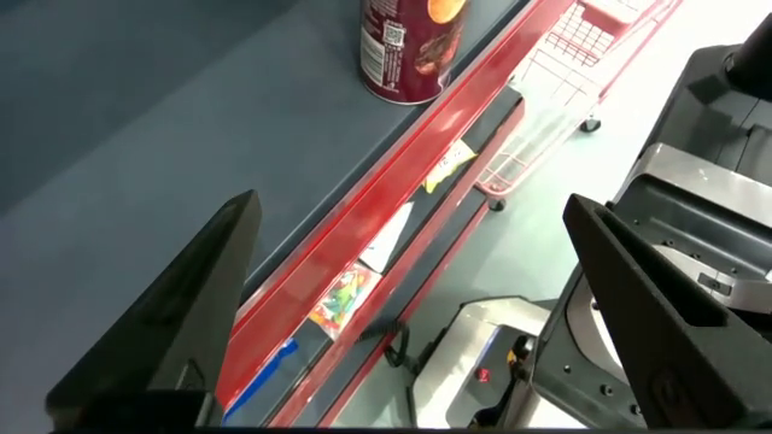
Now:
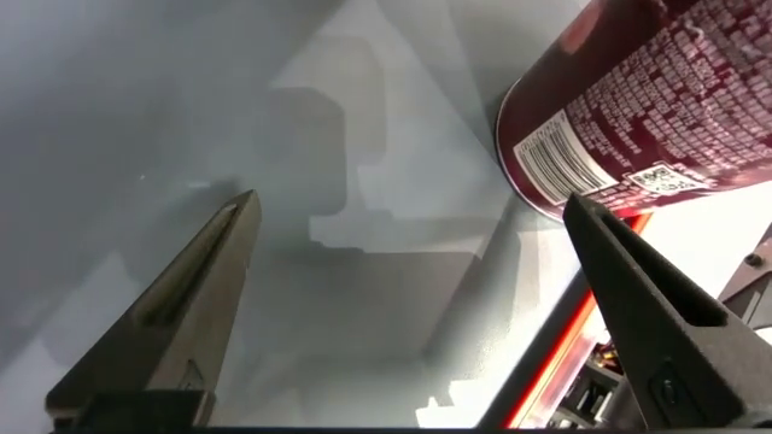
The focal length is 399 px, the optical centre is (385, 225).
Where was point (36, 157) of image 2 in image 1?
[141, 54]
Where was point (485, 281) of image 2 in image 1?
[368, 110]
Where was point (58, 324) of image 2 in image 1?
[140, 120]
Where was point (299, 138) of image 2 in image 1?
[275, 50]
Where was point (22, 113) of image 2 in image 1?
[137, 37]
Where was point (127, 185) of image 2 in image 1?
[184, 66]
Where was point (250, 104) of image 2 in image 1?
[252, 36]
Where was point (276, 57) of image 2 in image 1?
[267, 19]
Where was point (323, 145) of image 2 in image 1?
[287, 53]
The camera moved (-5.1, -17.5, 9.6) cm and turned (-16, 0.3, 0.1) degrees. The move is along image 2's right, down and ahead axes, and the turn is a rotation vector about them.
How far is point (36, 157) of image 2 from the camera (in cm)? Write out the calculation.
In image 1: (141, 54)
Lens distortion: small
With the camera's turn undone = (141, 54) rotated by (16, -0.3, -0.1) degrees = (92, -101)
Shift in y = -101 - 157 = -258 px
Pixels from centre = -101 - 225 = -326 px
Depth = (focal length · move down - pixels from centre · move ahead) / shift = (399 · (-17.5) - (-326) · 9.6) / (-258) = (-6982.5 - (-3129.6)) / (-258) = -3852.9 / (-258) = 14.9 cm
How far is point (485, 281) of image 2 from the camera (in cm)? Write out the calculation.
In image 1: (368, 110)
Lens distortion: small
With the camera's turn undone = (368, 110) rotated by (16, -0.3, -0.1) degrees = (363, -25)
Shift in y = -25 - 281 = -306 px
Pixels from centre = -25 - 225 = -250 px
Depth = (focal length · move down - pixels from centre · move ahead) / shift = (399 · (-17.5) - (-250) · 9.6) / (-306) = (-6982.5 - (-2400)) / (-306) = -4582.5 / (-306) = 15.0 cm
